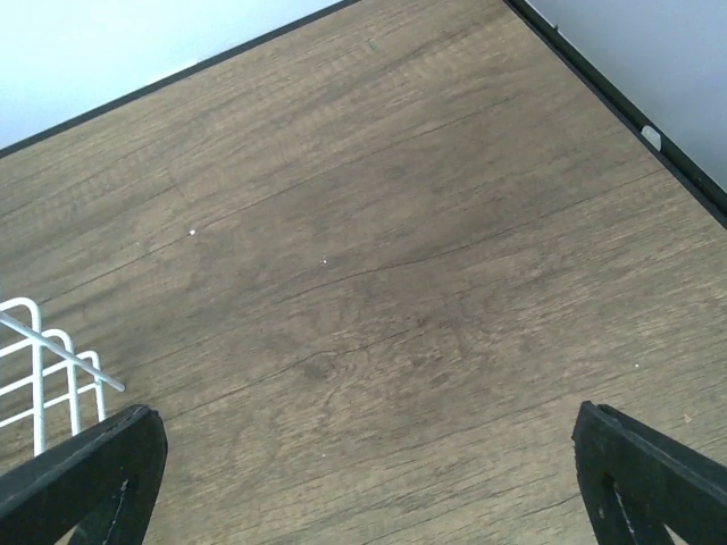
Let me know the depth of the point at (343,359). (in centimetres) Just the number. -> 26
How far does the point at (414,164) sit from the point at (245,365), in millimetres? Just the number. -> 175
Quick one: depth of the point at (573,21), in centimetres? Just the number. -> 37
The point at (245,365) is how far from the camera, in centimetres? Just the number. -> 27
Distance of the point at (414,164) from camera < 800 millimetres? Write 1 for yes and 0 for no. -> 1
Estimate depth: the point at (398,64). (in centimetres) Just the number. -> 36
